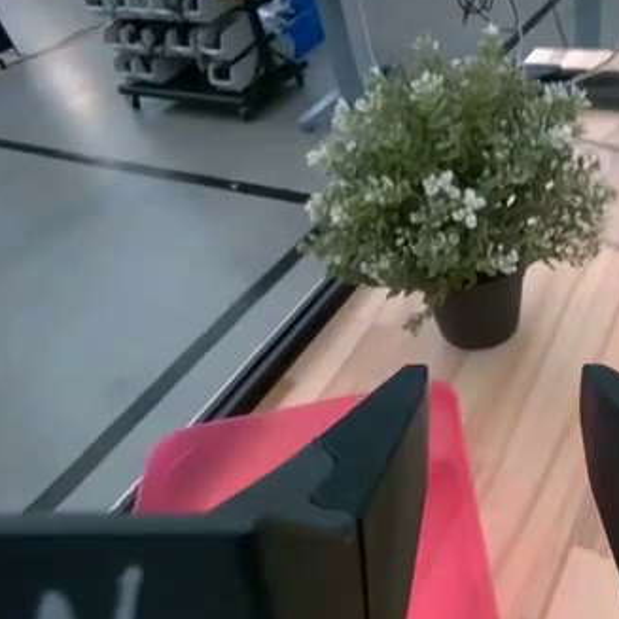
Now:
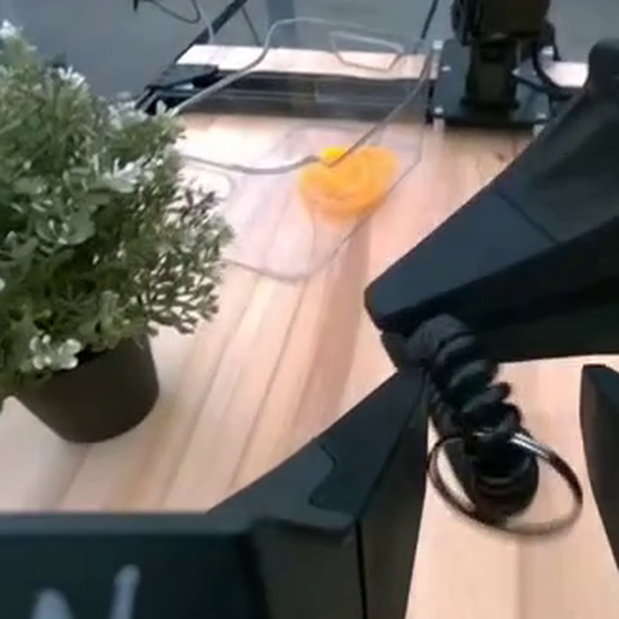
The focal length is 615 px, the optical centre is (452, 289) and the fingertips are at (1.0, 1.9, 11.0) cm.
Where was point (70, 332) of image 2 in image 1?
[512, 246]
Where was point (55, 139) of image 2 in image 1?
[508, 107]
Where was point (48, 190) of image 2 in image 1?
[507, 143]
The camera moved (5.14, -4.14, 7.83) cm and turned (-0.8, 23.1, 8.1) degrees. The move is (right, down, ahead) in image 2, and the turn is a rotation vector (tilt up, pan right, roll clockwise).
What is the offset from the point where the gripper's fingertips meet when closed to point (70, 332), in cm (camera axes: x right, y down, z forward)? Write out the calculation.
Match in image 1: (512, 246)
Lens distortion: small
With the camera's turn undone = (512, 246) rotated by (0.8, -23.1, -8.1) degrees = (251, 245)
Parallax in x = 251 - 70 = 181 px
Pixels from centre = 251 - 452 = -201 px
Depth = (focal length · move right - pixels from centre · move ahead) / parallax = (615 · 5.14 - (-201) · 7.83) / 181 = (3161.1 - (-1573.83)) / 181 = 4734.93 / 181 = 26.2 cm
Right of the camera = (x - centre x) · depth / focal length = (70 - 452) · 26.2 / 615 = -16.3 cm
Down from the camera = (y - centre y) · depth / focal length = (332 - 289) · 26.2 / 615 = 1.8 cm
From the fingertips = (right, down, depth) - fingertips = (-16.3, 1.8, 26.2) - (1.0, 1.9, 11.0) = (-17.3, -0.1, 15.2) cm
Between the fingers? no
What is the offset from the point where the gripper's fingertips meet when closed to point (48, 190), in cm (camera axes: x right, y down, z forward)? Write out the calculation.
Match in image 1: (507, 143)
Lens distortion: small
With the camera's turn undone = (507, 143) rotated by (0.8, -23.1, -8.1) degrees = (229, 137)
Parallax in x = 229 - 48 = 181 px
Pixels from centre = 229 - 452 = -223 px
Depth = (focal length · move right - pixels from centre · move ahead) / parallax = (615 · 5.14 - (-223) · 7.83) / 181 = (3161.1 - (-1746.09)) / 181 = 4907.19 / 181 = 27.1 cm
Right of the camera ≈ -18.0 cm
Down from the camera ≈ -4.4 cm
From the fingertips = (right, down, depth) - fingertips = (-18.0, -4.4, 27.1) - (1.0, 1.9, 11.0) = (-19.0, -6.3, 16.1) cm
Between the fingers? no
